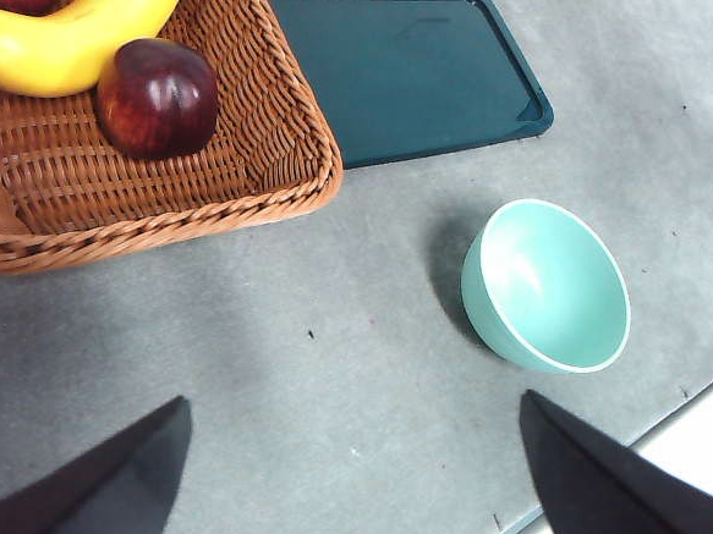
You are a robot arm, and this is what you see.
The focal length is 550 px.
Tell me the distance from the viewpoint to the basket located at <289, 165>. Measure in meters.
It's 0.327 m away.
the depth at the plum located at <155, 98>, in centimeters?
That's 27.7 cm.
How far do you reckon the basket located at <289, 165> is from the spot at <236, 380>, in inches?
Approximately 5.0 in.
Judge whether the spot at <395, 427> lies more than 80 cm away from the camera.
No
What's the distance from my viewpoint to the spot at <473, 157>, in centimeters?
Approximately 45.8 cm.
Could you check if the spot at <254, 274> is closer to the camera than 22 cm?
No
